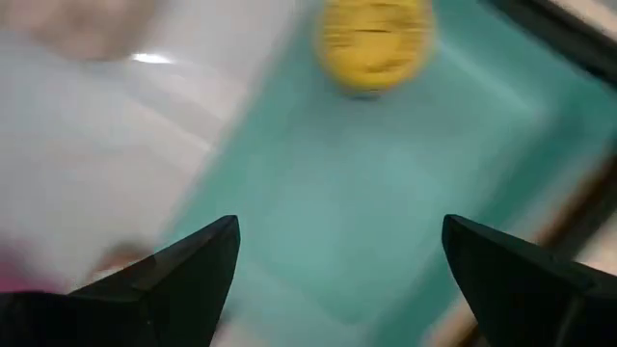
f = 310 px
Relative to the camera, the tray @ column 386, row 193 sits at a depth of 10.4 in.
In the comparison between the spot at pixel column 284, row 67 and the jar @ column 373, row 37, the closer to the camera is the jar @ column 373, row 37.
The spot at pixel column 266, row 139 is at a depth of 10.7 in.
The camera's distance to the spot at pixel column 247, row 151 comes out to 10.8 in.
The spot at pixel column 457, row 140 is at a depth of 9.8 in.
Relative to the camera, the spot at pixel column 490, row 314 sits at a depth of 3.2 in.
